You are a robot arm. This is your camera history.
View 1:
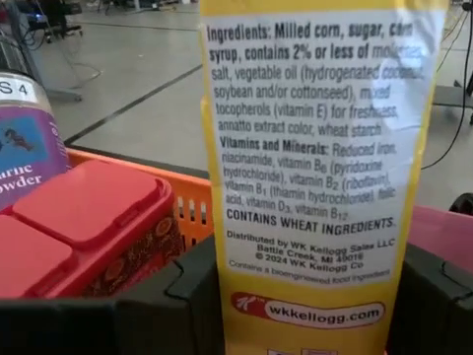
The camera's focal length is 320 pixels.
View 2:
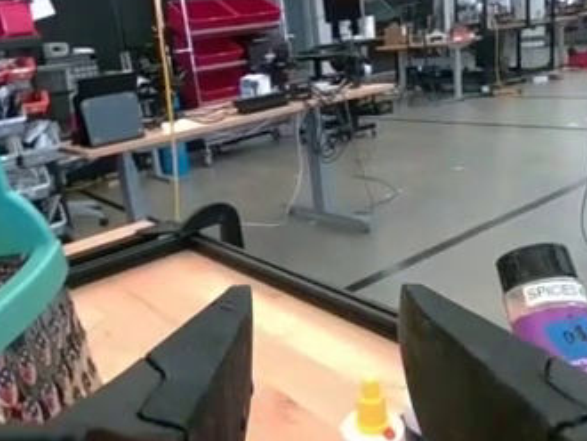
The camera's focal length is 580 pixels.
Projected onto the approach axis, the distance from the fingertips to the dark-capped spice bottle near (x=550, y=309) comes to 20 cm.
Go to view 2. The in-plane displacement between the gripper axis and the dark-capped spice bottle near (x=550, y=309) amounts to 15 cm to the right and 12 cm down.
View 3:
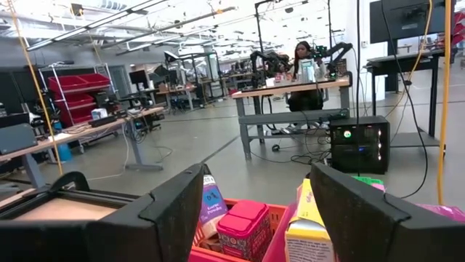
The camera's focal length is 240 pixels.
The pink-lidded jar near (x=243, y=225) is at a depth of 27 cm.
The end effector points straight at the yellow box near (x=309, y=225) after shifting 5 cm to the right and 8 cm down.
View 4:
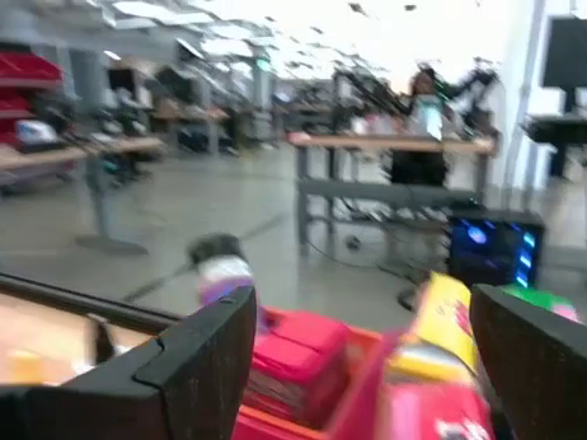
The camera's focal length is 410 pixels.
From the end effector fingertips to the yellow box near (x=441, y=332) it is 8 cm.
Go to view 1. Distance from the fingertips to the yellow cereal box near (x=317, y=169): 6 cm.
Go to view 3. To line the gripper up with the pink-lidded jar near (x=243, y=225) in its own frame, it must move 14 cm down.
